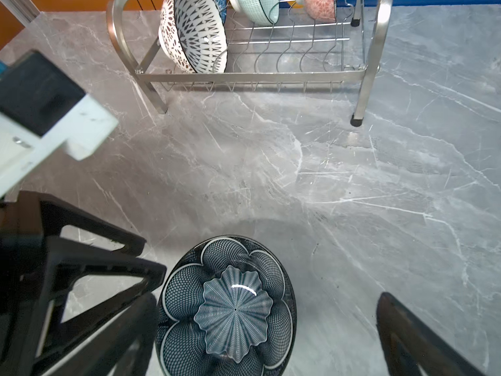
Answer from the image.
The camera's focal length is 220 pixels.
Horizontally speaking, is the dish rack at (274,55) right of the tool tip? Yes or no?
yes
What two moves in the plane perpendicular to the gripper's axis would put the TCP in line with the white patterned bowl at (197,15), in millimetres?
Move 105 mm to the left and 142 mm up.
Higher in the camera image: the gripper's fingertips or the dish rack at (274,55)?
In the camera image, the dish rack at (274,55) appears higher than the gripper's fingertips.
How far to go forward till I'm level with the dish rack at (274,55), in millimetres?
Around 397 mm to go.
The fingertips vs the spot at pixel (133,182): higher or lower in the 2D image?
In the 2D image, the fingertips appear lower than the spot at pixel (133,182).
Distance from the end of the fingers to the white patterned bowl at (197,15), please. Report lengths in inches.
Looks like 14.6 in.
